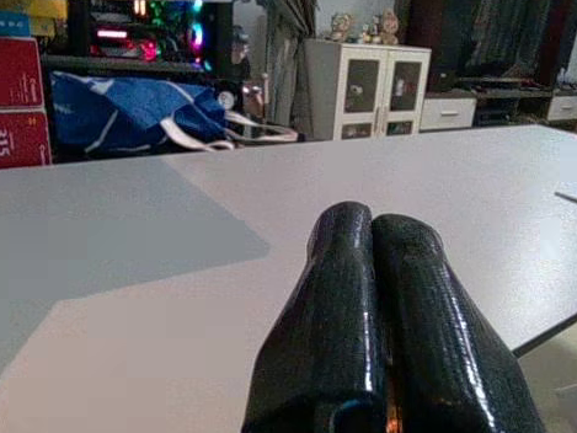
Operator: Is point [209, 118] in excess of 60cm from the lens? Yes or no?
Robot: Yes
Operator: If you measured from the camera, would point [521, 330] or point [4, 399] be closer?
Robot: point [4, 399]
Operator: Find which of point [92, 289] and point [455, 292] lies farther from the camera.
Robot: point [92, 289]
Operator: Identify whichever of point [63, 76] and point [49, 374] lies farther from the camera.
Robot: point [63, 76]
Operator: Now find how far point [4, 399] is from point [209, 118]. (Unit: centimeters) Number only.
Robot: 86.2
